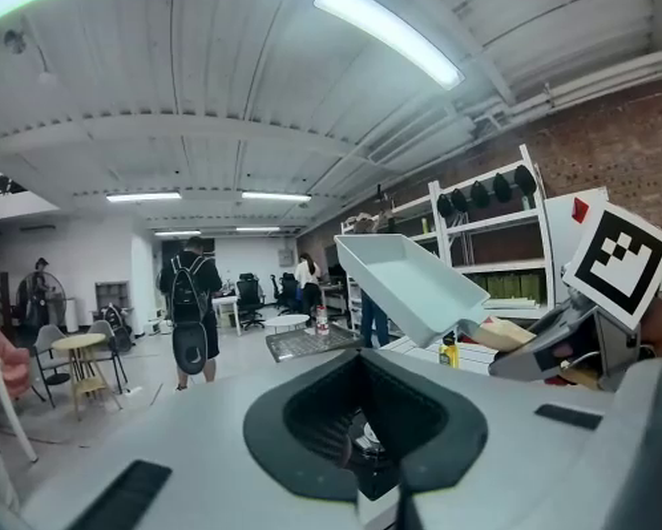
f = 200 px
Looking through the camera, the surface at (436,87) is about 1.4 m away.
The scene depth at the surface at (469,148) is 2.0 m.
The depth of the surface at (314,303) exceeds that of the surface at (426,165) by 1.4 m.
Between the surface at (371,327) and the surface at (407,320), the one lying at greater depth is the surface at (371,327).
The estimated depth of the surface at (177,243) from the camera is 5.2 m.
The real-world distance between the surface at (314,303) and the surface at (407,320) is approximately 3.9 m.
The distance of the surface at (177,243) from the surface at (371,327) is about 5.9 m.
